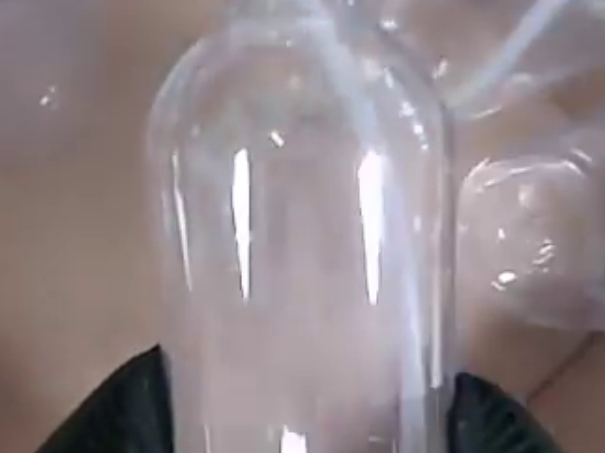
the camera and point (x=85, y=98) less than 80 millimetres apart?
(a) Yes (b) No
(b)
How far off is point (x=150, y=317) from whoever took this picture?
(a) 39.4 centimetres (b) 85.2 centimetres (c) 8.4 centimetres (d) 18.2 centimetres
(d)
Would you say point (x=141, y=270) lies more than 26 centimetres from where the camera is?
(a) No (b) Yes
(a)
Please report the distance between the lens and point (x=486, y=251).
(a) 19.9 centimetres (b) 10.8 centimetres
(a)
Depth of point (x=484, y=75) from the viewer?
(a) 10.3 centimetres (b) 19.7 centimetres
(b)
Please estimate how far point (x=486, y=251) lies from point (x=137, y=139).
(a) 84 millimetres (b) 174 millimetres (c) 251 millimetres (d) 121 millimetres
(a)
